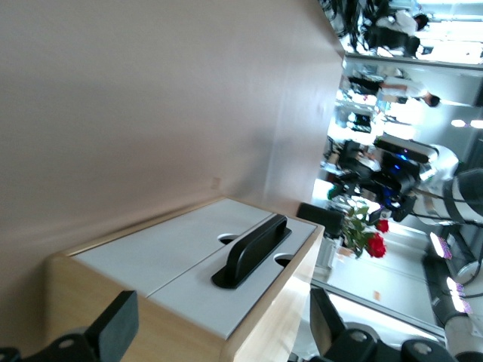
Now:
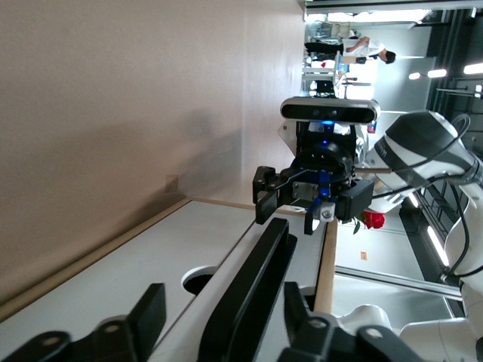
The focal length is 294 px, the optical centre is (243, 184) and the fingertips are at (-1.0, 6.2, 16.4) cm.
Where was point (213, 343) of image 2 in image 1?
[235, 256]
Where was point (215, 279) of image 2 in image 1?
[237, 239]
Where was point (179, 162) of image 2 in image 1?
[223, 169]
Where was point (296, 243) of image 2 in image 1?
[291, 234]
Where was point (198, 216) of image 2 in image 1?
[231, 208]
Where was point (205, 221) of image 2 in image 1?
[235, 211]
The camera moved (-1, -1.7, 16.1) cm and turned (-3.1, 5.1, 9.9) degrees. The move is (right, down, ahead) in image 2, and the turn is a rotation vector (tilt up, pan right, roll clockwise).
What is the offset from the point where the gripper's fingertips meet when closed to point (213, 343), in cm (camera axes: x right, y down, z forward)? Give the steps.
In image 1: (235, 256)
Lens distortion: small
With the camera's turn undone = (235, 256) rotated by (3.1, -5.1, -9.9) degrees = (220, 242)
Disparity in y = 242 − 343 = -101 px
Pixels from centre = 242 − 184 = 58 px
Depth = (focal length × move down − pixels from centre × move ahead) / disparity = (294 × (-1.7) − 58 × 16.1) / (-101) = (-499.8 − 933.8) / (-101) = -1433.6 / (-101) = 14.2 cm
Right of the camera = (x − centre x) × depth / focal length = (213 − 243) × 14.2 / 294 = -1.4 cm
Down from the camera = (y − centre y) × depth / focal length = (343 − 184) × 14.2 / 294 = 7.7 cm
From the fingertips = (right, down, depth) − fingertips = (-1.4, 7.7, 14.2) − (-1.0, 6.2, 16.4) = (-0.4, 1.5, -2.2) cm
If I closed now, would that point be between the fingertips? maybe
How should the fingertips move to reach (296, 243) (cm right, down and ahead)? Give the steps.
In image 1: (291, 234)
Lens distortion: small
With the camera's turn undone = (291, 234) rotated by (3.1, -5.1, -9.9) degrees = (271, 211)
Disparity in y = 211 − 243 = -32 px
Pixels from centre = 211 − 184 = 27 px
Depth = (focal length × move down − pixels from centre × move ahead) / disparity = (294 × (-1.7) − 27 × 16.1) / (-32) = (-499.8 − 434.7) / (-32) = -934.5 / (-32) = 29.2 cm
Right of the camera = (x − centre x) × depth / focal length = (296 − 243) × 29.2 / 294 = 5.3 cm
Down from the camera = (y − centre y) × depth / focal length = (243 − 184) × 29.2 / 294 = 5.9 cm
From the fingertips = (right, down, depth) − fingertips = (5.3, 5.9, 29.2) − (-1.0, 6.2, 16.4) = (6.3, -0.3, 12.8) cm
If I closed now, would that point be between the fingertips? no
